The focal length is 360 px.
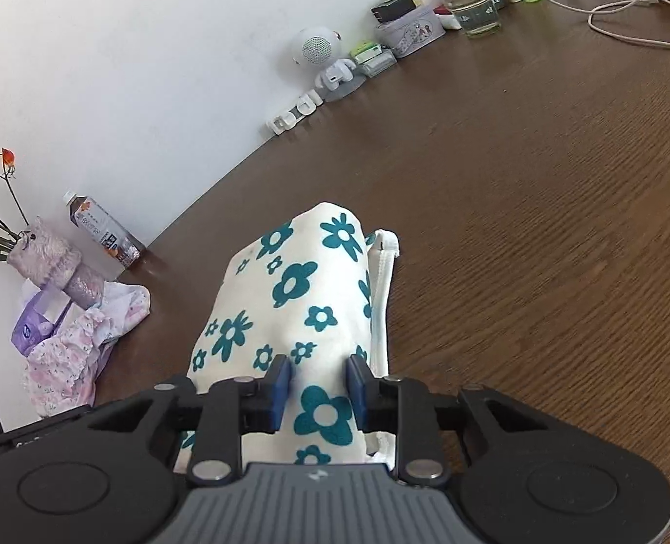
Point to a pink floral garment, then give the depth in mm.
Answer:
(71, 350), 423 mm

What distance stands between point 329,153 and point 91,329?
16.37 inches

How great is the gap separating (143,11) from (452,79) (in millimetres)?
537

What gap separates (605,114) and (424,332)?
23.1cm

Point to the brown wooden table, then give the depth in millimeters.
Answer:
[539,238], 192 millimeters

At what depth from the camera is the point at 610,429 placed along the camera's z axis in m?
0.110

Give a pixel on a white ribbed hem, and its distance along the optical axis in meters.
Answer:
[381,277], 0.219 meters

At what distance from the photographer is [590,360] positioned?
0.135 m

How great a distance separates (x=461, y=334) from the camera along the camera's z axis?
0.187 metres

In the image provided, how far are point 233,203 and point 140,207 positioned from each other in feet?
0.955

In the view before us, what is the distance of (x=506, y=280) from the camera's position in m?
0.190

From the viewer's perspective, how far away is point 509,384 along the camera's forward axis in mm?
154

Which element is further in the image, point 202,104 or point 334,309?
point 202,104

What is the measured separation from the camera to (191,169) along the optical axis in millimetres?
657

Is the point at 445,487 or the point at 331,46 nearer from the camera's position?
the point at 445,487

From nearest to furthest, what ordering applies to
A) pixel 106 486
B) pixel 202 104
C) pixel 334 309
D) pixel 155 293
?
pixel 106 486
pixel 334 309
pixel 155 293
pixel 202 104

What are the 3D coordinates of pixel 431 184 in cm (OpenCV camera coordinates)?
(7.9, -7.0, 28.2)

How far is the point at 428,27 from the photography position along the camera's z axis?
1.680 feet

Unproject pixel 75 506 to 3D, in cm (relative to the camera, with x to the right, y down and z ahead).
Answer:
(-4.0, 3.7, 3.7)

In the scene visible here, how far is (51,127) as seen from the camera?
1.710ft
